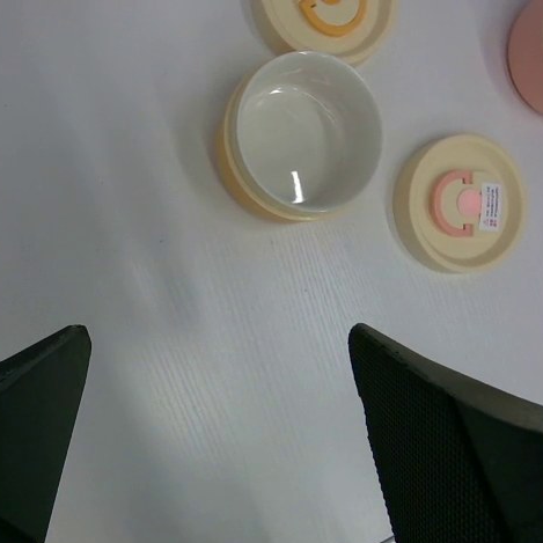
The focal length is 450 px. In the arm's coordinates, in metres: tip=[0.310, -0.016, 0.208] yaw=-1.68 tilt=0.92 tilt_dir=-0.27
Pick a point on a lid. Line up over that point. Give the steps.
Lid: at (459, 193)
Spot straight below the gripper: (167, 313)
Error right in the picture ≈ 0.238 m
Error up in the picture ≈ 0.096 m
Picture right, in the arm's axes = (cos(yaw), sin(yaw)) = (cos(-1.68), sin(-1.68)) = (-0.109, -0.994)
Picture up, in the arm's axes = (-sin(yaw), cos(yaw)) = (0.994, -0.109)
Move = error right · picture right + error up · picture up = 0.238 · (-0.109, -0.994) + 0.096 · (0.994, -0.109) = (0.069, -0.247) m
New position = tip + move = (0.310, -0.016) + (0.069, -0.247) = (0.379, -0.263) m
Length of the move = √(0.069² + (-0.247)²) = 0.256 m
Already lined up (within 0.02 m)? 0.256 ≥ 0.02, so no
